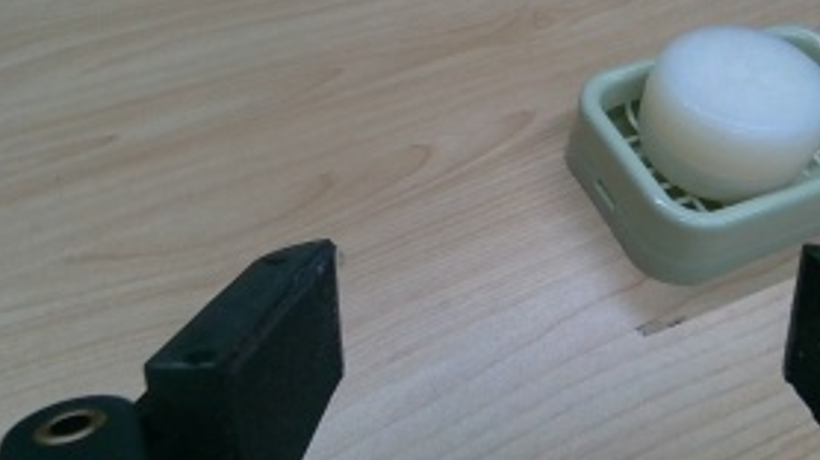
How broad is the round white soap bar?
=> 61 mm
